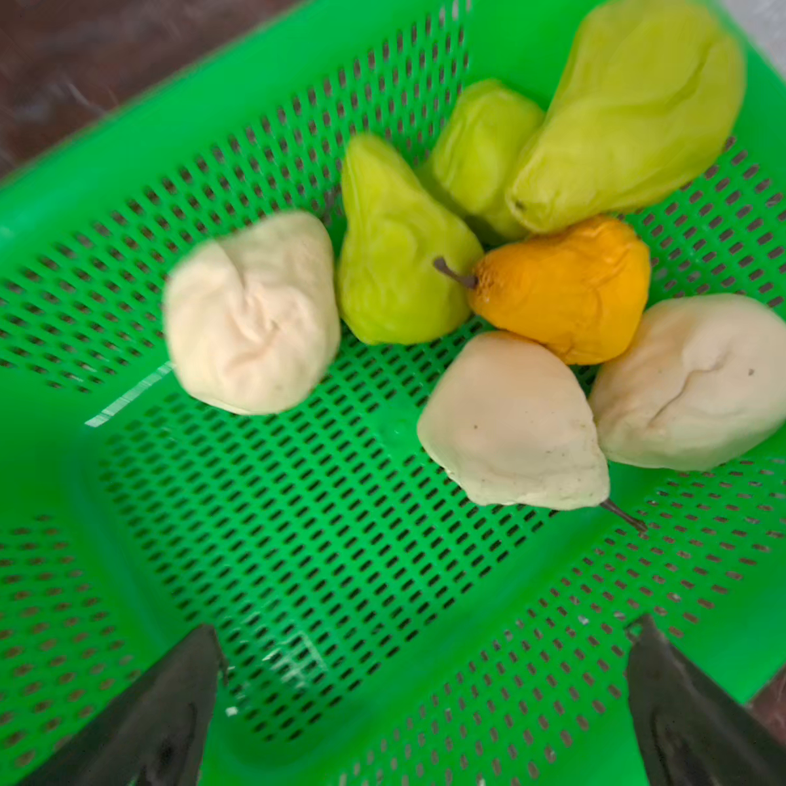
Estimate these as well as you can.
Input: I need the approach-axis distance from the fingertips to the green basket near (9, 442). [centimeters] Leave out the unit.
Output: 10
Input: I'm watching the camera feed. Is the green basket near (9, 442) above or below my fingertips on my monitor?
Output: above
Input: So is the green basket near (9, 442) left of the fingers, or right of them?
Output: left
